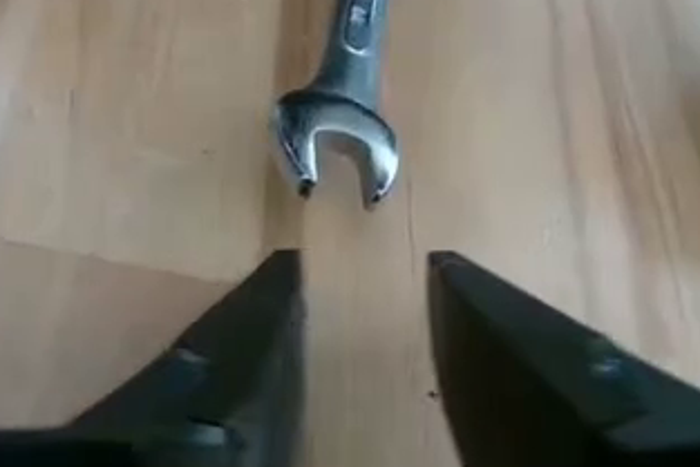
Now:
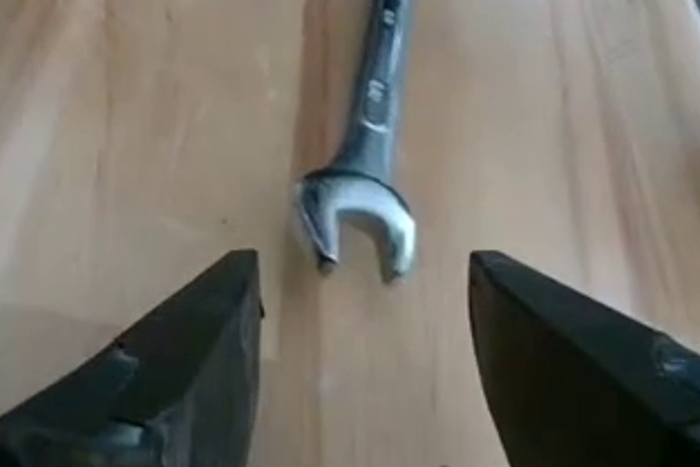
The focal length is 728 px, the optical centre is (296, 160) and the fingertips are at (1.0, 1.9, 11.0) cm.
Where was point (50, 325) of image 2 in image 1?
[24, 255]
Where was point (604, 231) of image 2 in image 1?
[596, 158]
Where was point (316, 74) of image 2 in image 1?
[297, 0]
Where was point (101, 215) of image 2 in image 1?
[75, 145]
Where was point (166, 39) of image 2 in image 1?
out of view
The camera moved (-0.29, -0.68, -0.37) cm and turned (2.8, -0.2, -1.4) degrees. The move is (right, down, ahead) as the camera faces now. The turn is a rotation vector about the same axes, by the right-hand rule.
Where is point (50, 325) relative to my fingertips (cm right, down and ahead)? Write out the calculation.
In image 1: (24, 255)
Lens distortion: small
With the camera's turn undone = (24, 255) rotated by (-2.8, 0.2, 1.4) degrees = (22, 285)
Disparity in y = 285 - 325 = -40 px
Pixels from centre = 285 - 160 = 125 px
Depth = (focal length * move down - pixels from centre * move ahead) / disparity = (728 * (-0.68) - 125 * (-0.37)) / (-40) = (-495.04 - (-46.25)) / (-40) = -448.79 / (-40) = 11.2 cm
Right of the camera = (x - centre x) * depth / focal length = (50 - 296) * 11.2 / 728 = -3.8 cm
Down from the camera = (y - centre y) * depth / focal length = (325 - 160) * 11.2 / 728 = 2.5 cm
Offset = (right, down, depth) - fingertips = (-3.8, 2.5, 11.2) - (1.0, 1.9, 11.0) = (-4.8, 0.6, 0.2) cm
If I closed now, would that point be between the fingertips? maybe
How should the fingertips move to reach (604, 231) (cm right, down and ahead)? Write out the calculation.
In image 1: (596, 158)
Lens distortion: small
With the camera's turn undone = (596, 158) rotated by (-2.8, 0.2, 1.4) degrees = (599, 201)
Disparity in y = 201 - 231 = -30 px
Pixels from centre = 201 - 160 = 41 px
Depth = (focal length * move down - pixels from centre * move ahead) / disparity = (728 * (-0.68) - 41 * (-0.37)) / (-30) = (-495.04 - (-15.17)) / (-30) = -479.87 / (-30) = 16.0 cm
Right of the camera = (x - centre x) * depth / focal length = (604 - 296) * 16.0 / 728 = 6.8 cm
Down from the camera = (y - centre y) * depth / focal length = (231 - 160) * 16.0 / 728 = 1.6 cm
Offset = (right, down, depth) - fingertips = (6.8, 1.6, 16.0) - (1.0, 1.9, 11.0) = (5.8, -0.3, 5.0) cm
If I closed now, would that point be between the fingertips? no
